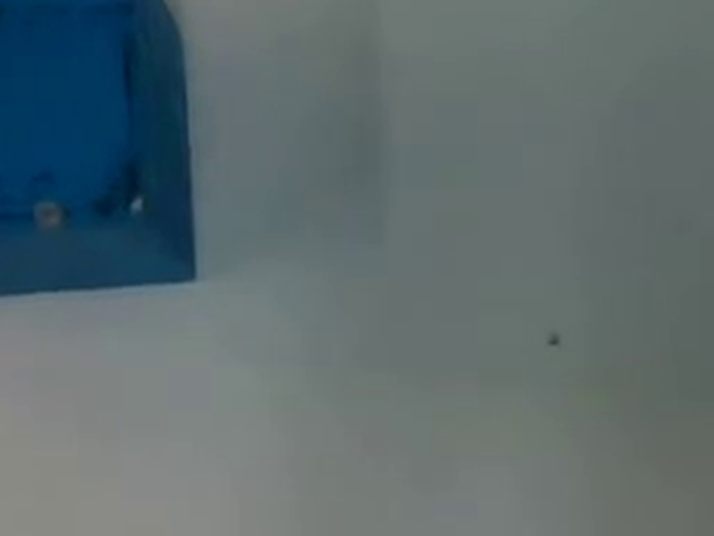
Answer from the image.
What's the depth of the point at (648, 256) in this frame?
approx. 32.6 cm
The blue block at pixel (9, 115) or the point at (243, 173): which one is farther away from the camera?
the point at (243, 173)
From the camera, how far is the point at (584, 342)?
approx. 32.3 cm
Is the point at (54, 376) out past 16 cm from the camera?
yes
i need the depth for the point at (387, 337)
approx. 32.6 cm
